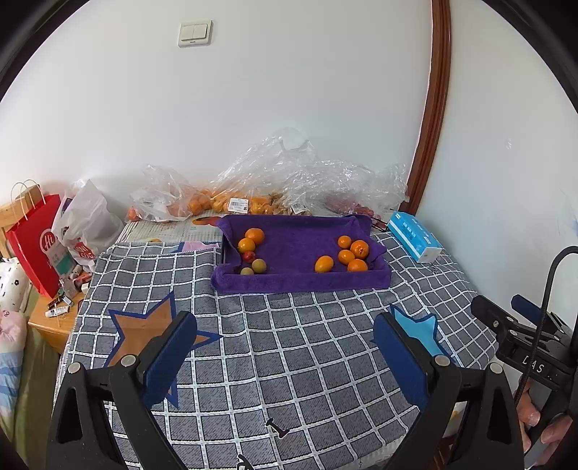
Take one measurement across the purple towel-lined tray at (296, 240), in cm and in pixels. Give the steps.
Physical size ≈ 33.9 cm
Edge pixels: (222, 254), (383, 253)
Size in pixels = √((383 - 222)² + (254 - 253)²) = 161 px
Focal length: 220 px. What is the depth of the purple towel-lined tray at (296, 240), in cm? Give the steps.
Depth = focal length · physical size / size in pixels = 220 · 33.9 / 161 = 46.3 cm
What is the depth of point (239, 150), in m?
0.58
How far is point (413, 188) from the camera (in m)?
0.73
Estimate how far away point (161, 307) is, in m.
0.32
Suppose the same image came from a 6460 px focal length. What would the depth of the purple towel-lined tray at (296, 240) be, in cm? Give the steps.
Depth = focal length · physical size / size in pixels = 6460 · 33.9 / 161 = 1360.2 cm
